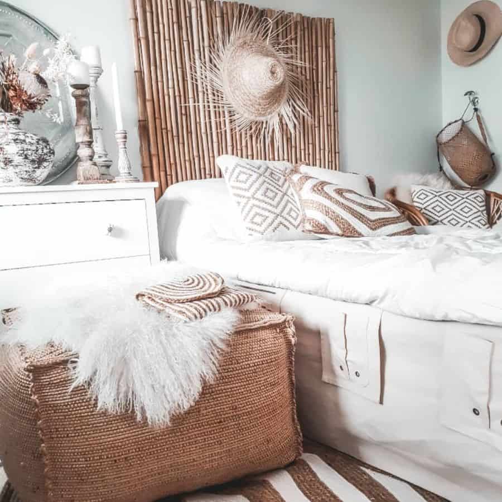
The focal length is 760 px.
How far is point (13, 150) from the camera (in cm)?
272.5
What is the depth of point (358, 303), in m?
2.285
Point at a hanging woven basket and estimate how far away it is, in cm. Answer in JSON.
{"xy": [466, 153], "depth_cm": 414.3}
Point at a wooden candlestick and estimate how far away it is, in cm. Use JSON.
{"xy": [97, 127], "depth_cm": 310.1}
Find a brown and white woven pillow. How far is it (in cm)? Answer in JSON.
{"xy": [346, 211], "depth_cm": 297.4}
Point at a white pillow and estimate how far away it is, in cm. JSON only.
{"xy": [263, 197], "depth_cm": 304.1}
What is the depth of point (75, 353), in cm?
205.8
